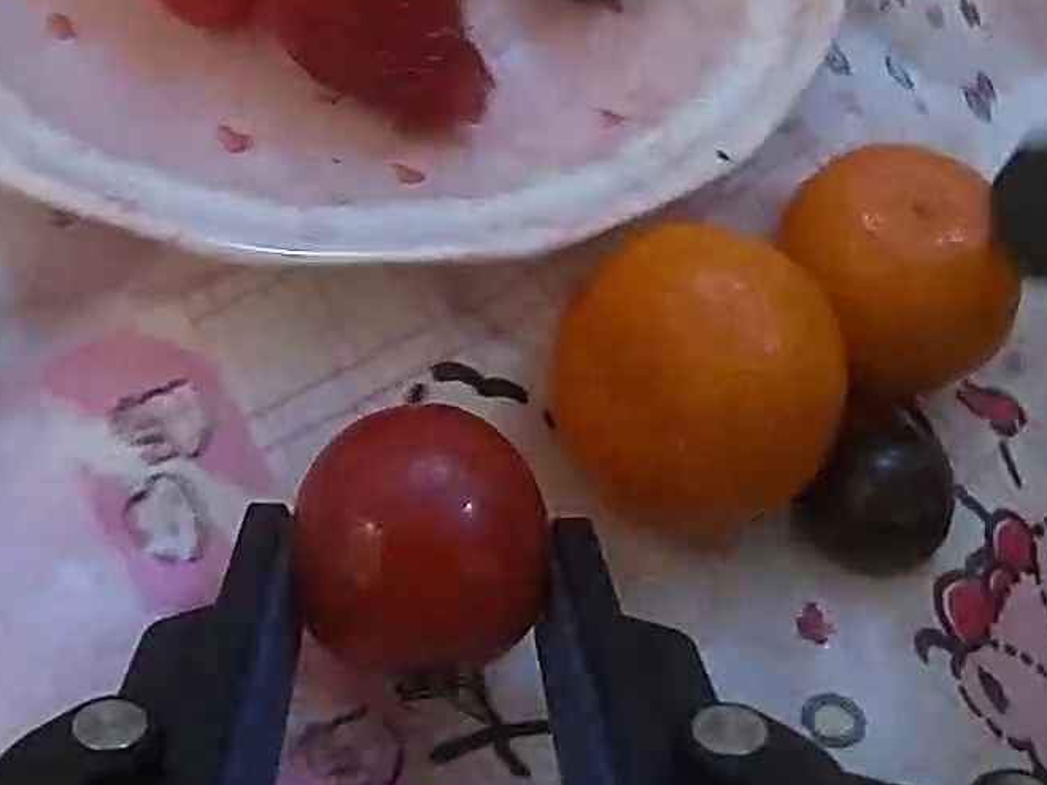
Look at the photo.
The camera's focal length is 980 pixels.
Say the depth of the red tomato near [421, 526]. (in centimeters) A rough figure will do. Don't use digits. Ten centimetres
How much is the width of the red tomato near [421, 526]? (in centimeters) A rough figure will do. Don't use digits. Three centimetres
